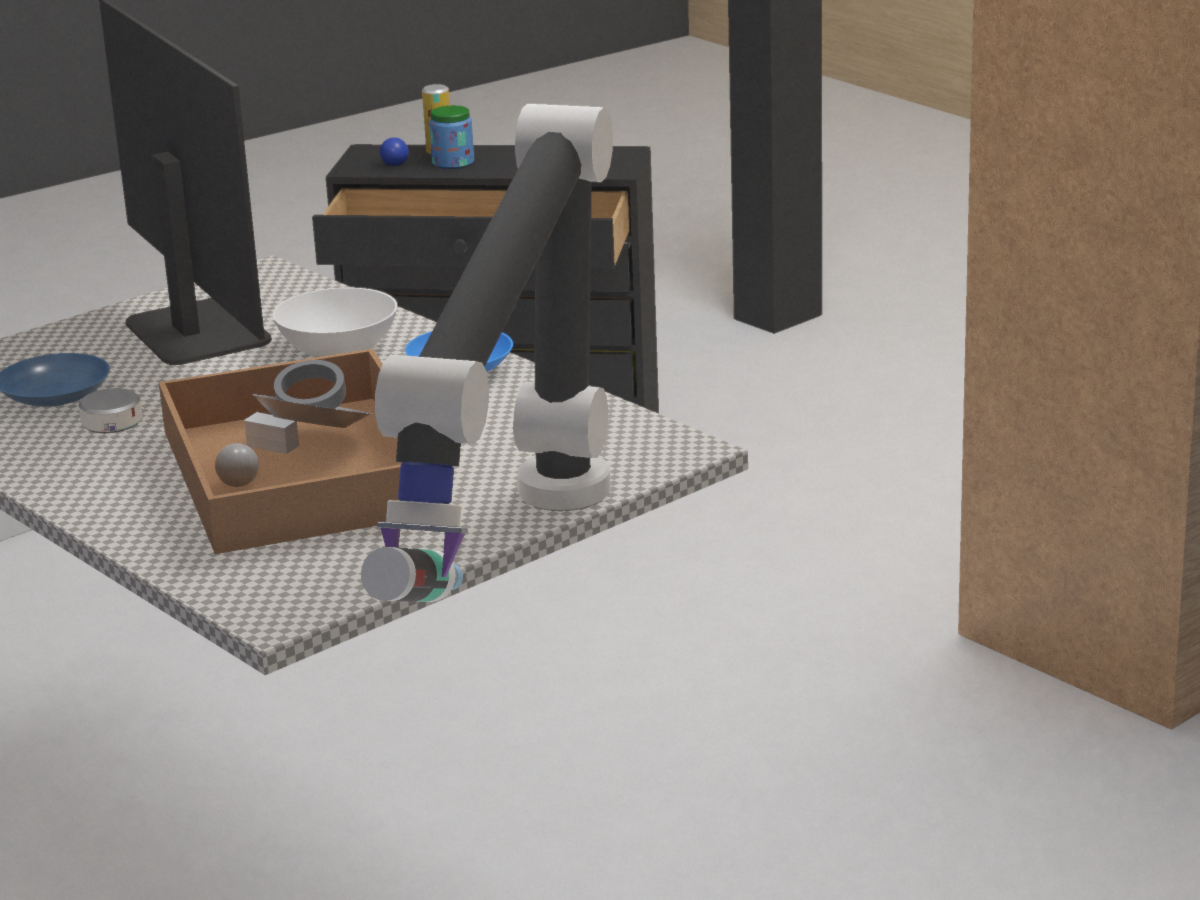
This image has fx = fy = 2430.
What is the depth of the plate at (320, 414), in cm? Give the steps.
True size ≈ 12.7 cm
Opposite edges: (263, 405), (358, 420)
Size in the image = √((358 - 263)² + (420 - 405)²) = 96 px
Depth = focal length × true size / size in the image = 2430 × 12.7 / 96 = 321.5 cm
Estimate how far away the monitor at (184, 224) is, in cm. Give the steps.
True size ≈ 47.4 cm
Opposite edges: (159, 34), (202, 359)
Size in the image = √((202 - 159)² + (359 - 34)²) = 328 px
Depth = focal length × true size / size in the image = 2430 × 47.4 / 328 = 351.2 cm
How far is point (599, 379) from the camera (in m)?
4.848
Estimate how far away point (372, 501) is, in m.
3.034
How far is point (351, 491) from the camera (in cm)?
301.9
